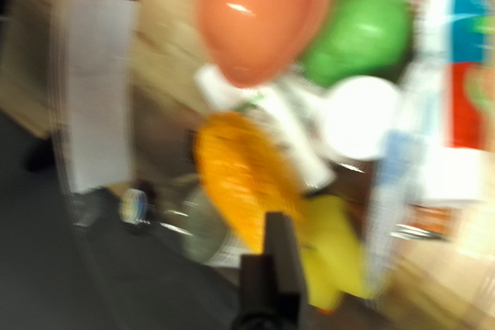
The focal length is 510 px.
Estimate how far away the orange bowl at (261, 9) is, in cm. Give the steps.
Physical size ≈ 7.6 cm
Edges: (199, 30), (317, 30)
Size in pixels = 317 - 199 = 118 px
Depth = focal length * physical size / size in pixels = 510 * 7.6 / 118 = 32.8 cm
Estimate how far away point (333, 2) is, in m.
0.31
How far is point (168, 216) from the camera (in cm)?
37.2
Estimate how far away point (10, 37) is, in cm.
61.1
